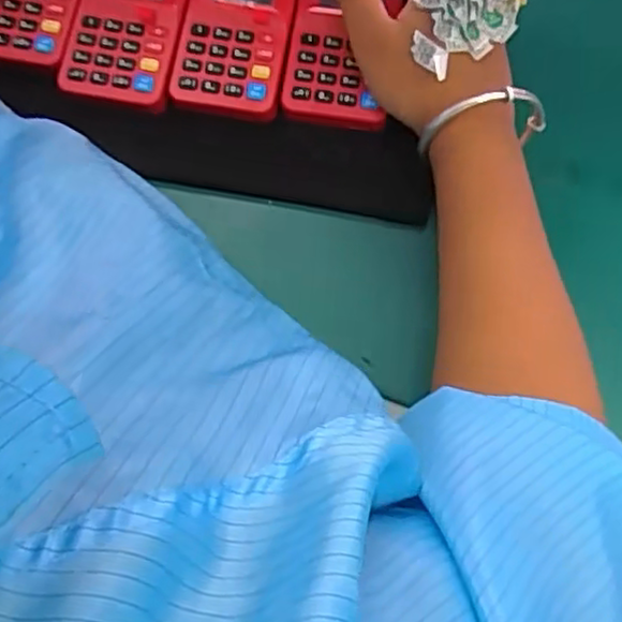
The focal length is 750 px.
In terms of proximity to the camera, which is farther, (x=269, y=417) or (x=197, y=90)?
(x=197, y=90)

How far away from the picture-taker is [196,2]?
0.42m

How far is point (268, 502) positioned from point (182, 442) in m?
0.03

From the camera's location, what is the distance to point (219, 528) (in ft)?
0.66

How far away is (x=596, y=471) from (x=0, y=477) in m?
0.22

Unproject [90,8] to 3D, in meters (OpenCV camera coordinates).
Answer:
(-0.127, -0.174, 0.423)

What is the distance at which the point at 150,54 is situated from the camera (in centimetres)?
41.8

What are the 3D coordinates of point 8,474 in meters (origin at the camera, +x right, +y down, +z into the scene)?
(-0.055, 0.030, 0.140)

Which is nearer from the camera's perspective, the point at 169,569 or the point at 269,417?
the point at 169,569

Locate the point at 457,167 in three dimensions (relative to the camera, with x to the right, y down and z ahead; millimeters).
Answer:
(76, -75, 383)

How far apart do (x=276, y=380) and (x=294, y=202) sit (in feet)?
0.63

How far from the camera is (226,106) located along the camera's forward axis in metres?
0.41

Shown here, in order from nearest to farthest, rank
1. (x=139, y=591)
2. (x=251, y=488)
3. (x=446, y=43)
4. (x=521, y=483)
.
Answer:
(x=139, y=591)
(x=251, y=488)
(x=521, y=483)
(x=446, y=43)

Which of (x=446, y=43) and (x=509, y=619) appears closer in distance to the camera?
(x=509, y=619)

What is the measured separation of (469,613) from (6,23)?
0.39m

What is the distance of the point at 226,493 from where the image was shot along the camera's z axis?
0.21m

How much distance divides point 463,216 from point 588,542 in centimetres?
17.4

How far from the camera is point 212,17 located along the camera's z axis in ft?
1.37

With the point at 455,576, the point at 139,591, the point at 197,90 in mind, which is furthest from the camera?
the point at 197,90

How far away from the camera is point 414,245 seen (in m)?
0.42

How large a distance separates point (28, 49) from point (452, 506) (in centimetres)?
34.2

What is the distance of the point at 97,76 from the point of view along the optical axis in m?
0.42

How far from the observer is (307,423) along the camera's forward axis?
239 mm
